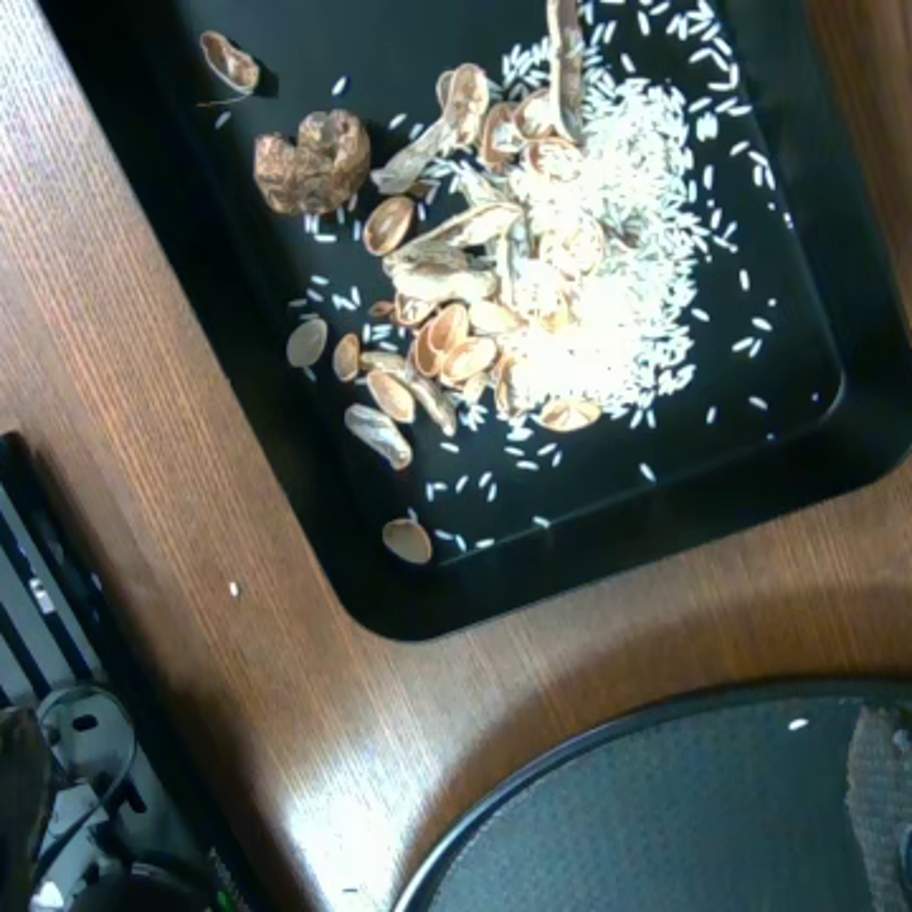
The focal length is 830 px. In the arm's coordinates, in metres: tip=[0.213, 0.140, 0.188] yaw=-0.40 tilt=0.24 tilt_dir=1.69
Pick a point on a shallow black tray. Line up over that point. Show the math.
Shallow black tray: pixel (761, 464)
Spot straight below the gripper: (524, 417)
Gap right in the picture ~ 0.080 m
Gap up in the picture ~ -0.014 m
Picture right, in the arm's axes = (cos(yaw), sin(yaw)) = (cos(-0.40), sin(-0.40)) = (0.921, -0.389)
Picture up, in the arm's axes = (-sin(yaw), cos(yaw)) = (0.389, 0.921)
Move = gap right * picture right + gap up * picture up = 0.080 * (0.921, -0.389) + (-0.014) * (0.389, 0.921) = (0.068, -0.044) m
Goal = tip + move = (0.213, 0.140) + (0.068, -0.044) = (0.281, 0.096) m
Distance to move = sqrt(0.068**2 + (-0.044)**2) = 0.081 m
Already lined up (within 0.02 m)? 0.081 >= 0.02, so no
